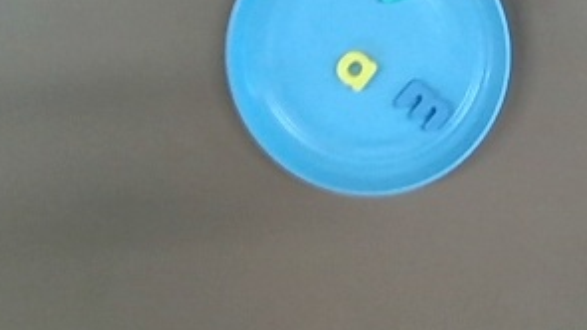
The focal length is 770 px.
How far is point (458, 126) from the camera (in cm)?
55.5
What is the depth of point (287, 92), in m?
0.558
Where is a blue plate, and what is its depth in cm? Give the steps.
Location: (371, 30)
Endpoints: (227, 54), (510, 54)
Apparent size = 510 - 227 = 283 px
True size: about 19.7 cm
Distance from the camera = focal length * true size / apparent size = 770 * 19.7 / 283 = 53.6 cm
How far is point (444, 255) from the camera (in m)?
0.581
